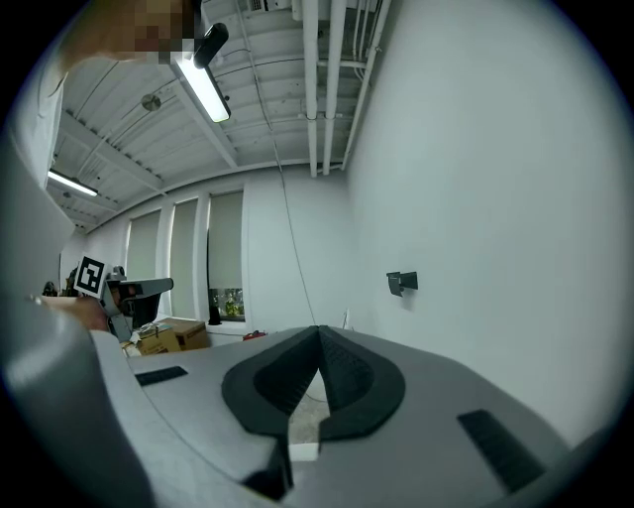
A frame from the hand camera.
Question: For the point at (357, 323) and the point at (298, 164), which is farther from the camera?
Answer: point at (298, 164)

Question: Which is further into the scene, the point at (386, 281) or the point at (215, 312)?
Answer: point at (215, 312)

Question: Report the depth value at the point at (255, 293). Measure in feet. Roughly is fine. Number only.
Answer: 6

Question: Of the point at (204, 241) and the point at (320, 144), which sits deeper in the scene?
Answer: point at (204, 241)

